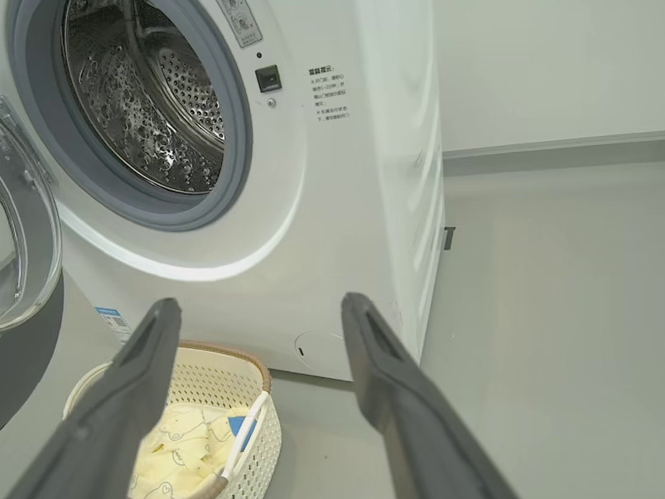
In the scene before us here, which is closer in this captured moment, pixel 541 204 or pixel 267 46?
pixel 267 46

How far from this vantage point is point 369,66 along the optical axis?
1.107 feet

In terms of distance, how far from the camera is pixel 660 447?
0.509 m

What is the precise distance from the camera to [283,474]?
54.0 cm

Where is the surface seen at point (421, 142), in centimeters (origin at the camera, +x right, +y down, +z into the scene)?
(11.2, -14.0, 56.4)

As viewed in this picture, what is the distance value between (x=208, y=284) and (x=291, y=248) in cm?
16.1

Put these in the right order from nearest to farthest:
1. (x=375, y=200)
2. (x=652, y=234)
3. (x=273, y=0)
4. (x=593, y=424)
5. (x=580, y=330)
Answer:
(x=273, y=0)
(x=375, y=200)
(x=593, y=424)
(x=580, y=330)
(x=652, y=234)

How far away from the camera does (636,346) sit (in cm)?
61.9

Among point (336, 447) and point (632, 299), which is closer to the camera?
point (336, 447)

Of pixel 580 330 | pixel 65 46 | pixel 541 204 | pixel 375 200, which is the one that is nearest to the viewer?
pixel 375 200

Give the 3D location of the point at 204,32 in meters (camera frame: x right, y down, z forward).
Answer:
(-0.115, -0.197, 0.359)

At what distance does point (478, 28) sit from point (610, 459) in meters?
0.751

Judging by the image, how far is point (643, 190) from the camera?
89.6cm

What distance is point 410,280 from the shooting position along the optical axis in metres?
0.518

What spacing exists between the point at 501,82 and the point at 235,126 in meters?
0.697

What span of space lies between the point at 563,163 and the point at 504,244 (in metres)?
0.330

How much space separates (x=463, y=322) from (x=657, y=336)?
9.67 inches

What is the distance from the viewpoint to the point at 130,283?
61.5cm

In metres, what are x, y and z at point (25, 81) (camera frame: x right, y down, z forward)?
(-0.369, -0.205, 0.440)

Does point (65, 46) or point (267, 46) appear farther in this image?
point (65, 46)

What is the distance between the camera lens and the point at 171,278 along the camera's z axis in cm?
57.3

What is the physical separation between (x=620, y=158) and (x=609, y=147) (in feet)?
0.164

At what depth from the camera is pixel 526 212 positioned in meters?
0.909
